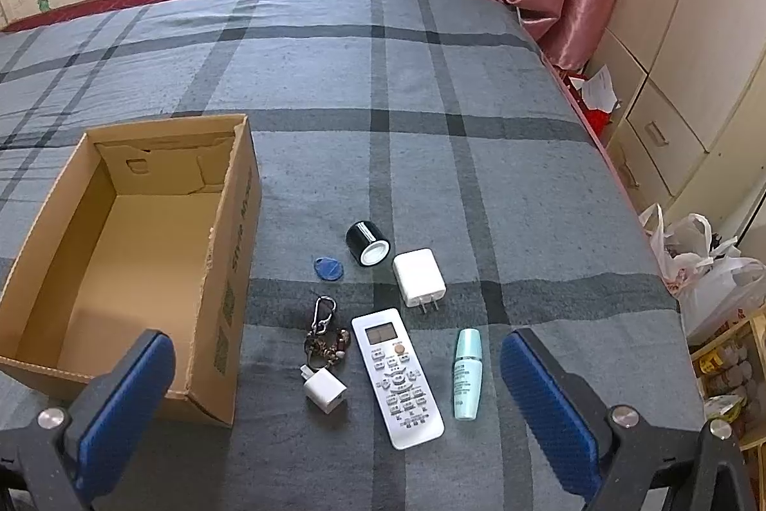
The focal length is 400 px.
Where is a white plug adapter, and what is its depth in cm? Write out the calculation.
Location: (417, 272)
Edge pixels: (410, 252), (428, 303)
Size in pixels = √((428 - 410)² + (303 - 252)²) = 54 px
Real size ≈ 5.6 cm
Depth = focal length × real size / size in pixels = 400 × 5.6 / 54 = 41.5 cm
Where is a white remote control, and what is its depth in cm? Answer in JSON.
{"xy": [413, 421], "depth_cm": 30.2}
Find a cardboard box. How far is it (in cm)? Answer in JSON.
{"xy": [141, 234], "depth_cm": 44.5}
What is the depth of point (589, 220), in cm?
44.5
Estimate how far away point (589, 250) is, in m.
0.416
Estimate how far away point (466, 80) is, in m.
0.653
